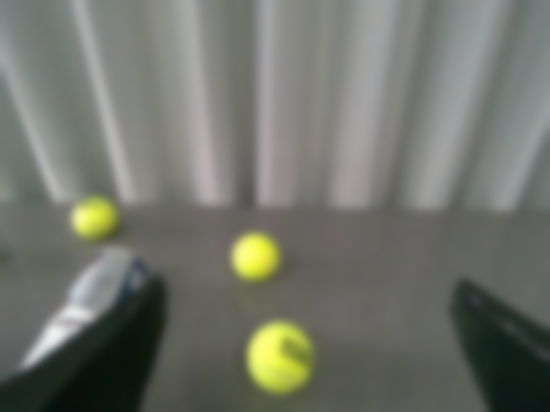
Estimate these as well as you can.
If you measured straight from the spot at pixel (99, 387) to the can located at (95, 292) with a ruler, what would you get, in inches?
A straight line from the spot at pixel (99, 387) to the can located at (95, 292) would be 14.2 inches long.
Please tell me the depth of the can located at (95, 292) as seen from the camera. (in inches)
The estimated depth of the can located at (95, 292) from the camera is 15.1 inches.
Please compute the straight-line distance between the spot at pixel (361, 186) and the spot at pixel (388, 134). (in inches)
The distance separating the spot at pixel (361, 186) and the spot at pixel (388, 134) is roughly 4.4 inches.
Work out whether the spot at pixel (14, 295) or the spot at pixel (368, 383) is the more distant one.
Of the spot at pixel (14, 295) and the spot at pixel (368, 383), the more distant from the viewpoint is the spot at pixel (14, 295).
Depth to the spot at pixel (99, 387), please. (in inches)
As far as I can tell, the spot at pixel (99, 387) is 2.7 inches from the camera.
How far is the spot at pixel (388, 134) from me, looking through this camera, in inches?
The spot at pixel (388, 134) lies at roughly 25.6 inches from the camera.
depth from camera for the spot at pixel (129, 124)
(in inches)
In this image, the depth of the spot at pixel (129, 124) is roughly 24.0 inches.
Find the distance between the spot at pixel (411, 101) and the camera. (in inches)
Relative to the camera, the spot at pixel (411, 101) sits at a depth of 24.7 inches.
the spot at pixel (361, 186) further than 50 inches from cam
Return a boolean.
false
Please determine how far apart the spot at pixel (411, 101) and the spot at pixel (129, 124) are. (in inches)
The actual distance between the spot at pixel (411, 101) and the spot at pixel (129, 124) is close to 20.3 inches.
